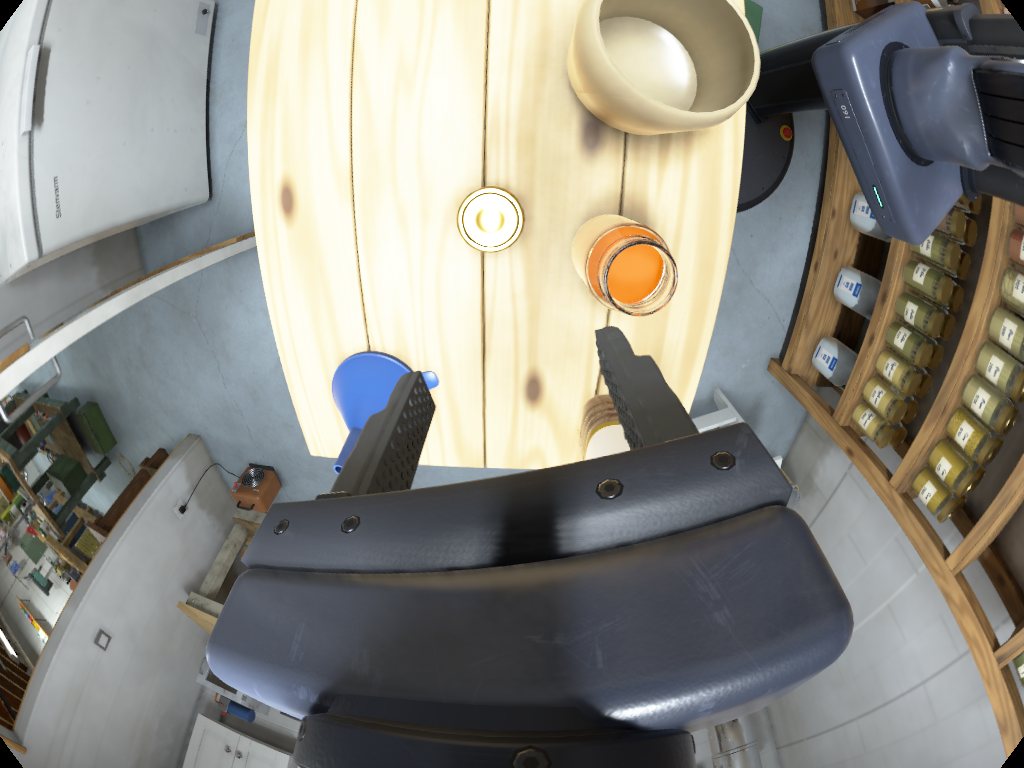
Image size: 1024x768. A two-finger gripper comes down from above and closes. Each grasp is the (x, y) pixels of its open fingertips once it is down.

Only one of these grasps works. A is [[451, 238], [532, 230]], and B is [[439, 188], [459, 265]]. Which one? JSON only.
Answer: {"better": "A", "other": "slips"}

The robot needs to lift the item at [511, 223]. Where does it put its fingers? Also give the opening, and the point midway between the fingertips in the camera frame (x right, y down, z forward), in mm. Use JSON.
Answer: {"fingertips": [[453, 195], [527, 242]], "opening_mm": 80, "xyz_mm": [-19, -147, 312]}

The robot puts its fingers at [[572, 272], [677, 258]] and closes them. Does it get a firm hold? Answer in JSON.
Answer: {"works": true}

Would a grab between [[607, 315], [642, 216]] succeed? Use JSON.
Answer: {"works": true}

